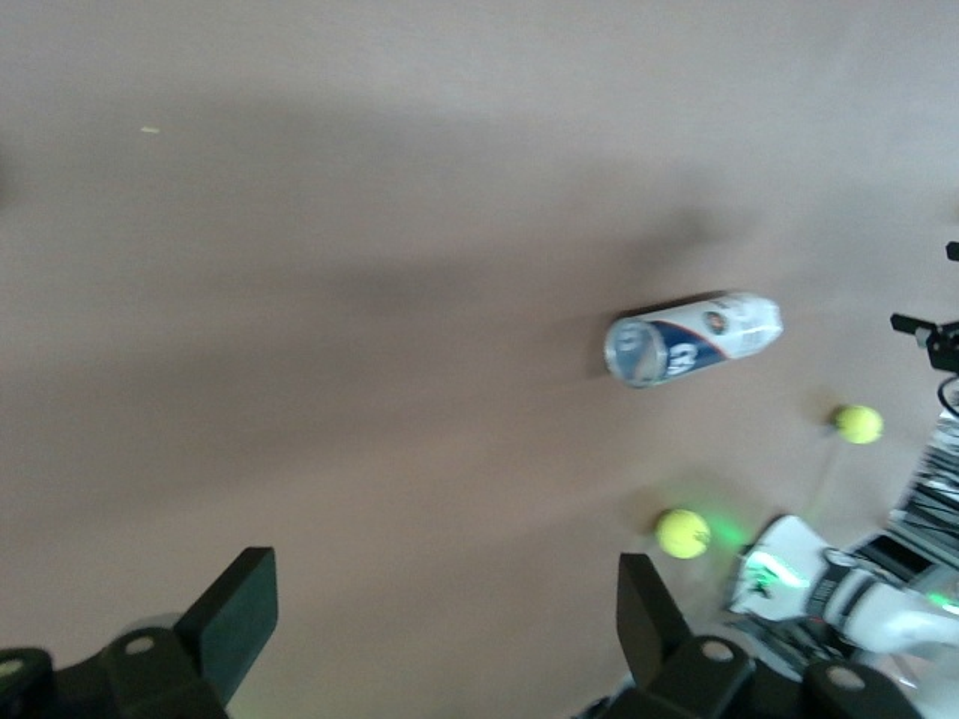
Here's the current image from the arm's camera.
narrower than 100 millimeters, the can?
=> yes
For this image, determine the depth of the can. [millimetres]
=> About 579 millimeters.
